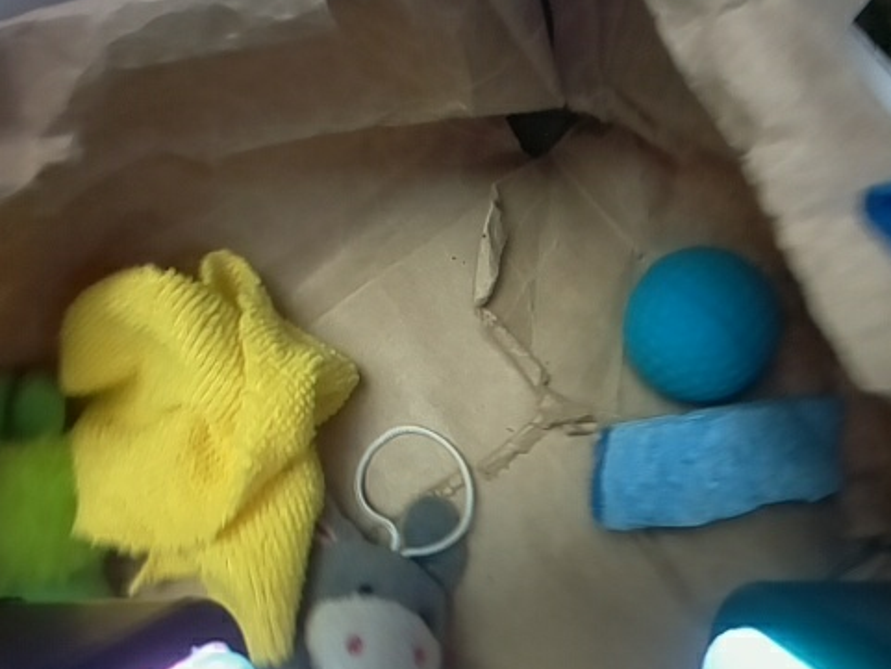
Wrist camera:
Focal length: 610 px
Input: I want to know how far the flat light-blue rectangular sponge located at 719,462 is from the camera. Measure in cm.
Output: Maybe 15.0 cm.
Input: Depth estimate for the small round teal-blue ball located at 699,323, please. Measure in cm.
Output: The small round teal-blue ball located at 699,323 sits about 15.3 cm away.
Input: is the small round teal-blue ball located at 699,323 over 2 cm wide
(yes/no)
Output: yes
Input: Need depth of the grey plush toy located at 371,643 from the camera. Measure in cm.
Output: Roughly 13.1 cm from the viewpoint.
